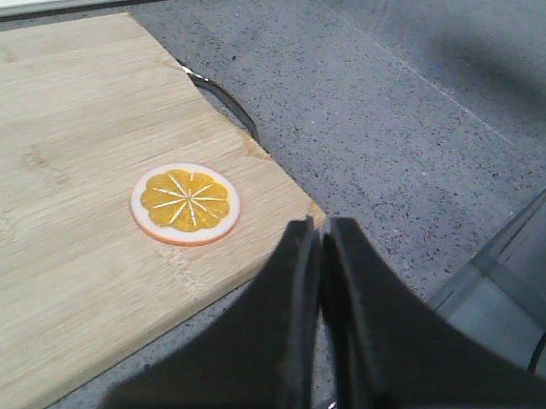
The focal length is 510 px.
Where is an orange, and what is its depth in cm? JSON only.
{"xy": [185, 204], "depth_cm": 28.5}
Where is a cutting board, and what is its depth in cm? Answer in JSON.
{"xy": [89, 106], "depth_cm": 32.4}
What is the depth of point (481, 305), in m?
1.304
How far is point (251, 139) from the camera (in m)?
0.340
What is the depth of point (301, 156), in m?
0.364
